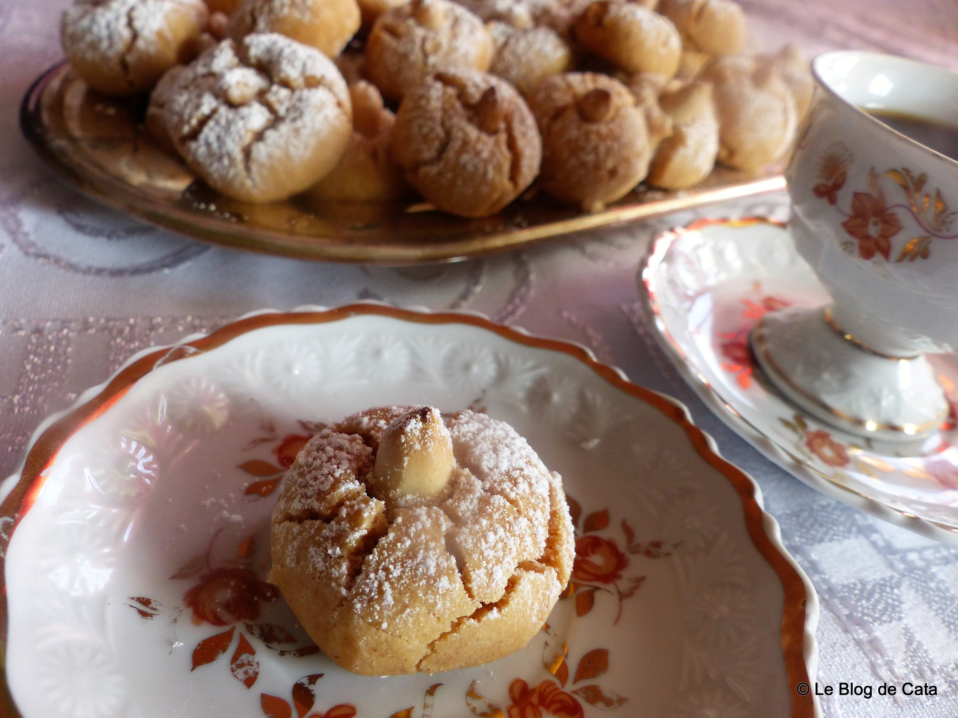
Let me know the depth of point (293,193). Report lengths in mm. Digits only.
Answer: 269
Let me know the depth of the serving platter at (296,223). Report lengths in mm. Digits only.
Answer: 257
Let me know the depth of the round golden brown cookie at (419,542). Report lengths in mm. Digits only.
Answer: 160
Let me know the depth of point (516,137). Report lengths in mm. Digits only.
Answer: 271
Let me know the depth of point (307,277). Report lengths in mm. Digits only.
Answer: 260
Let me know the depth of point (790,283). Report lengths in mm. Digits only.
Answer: 286
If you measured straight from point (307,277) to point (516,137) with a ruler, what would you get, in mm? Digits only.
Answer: 80
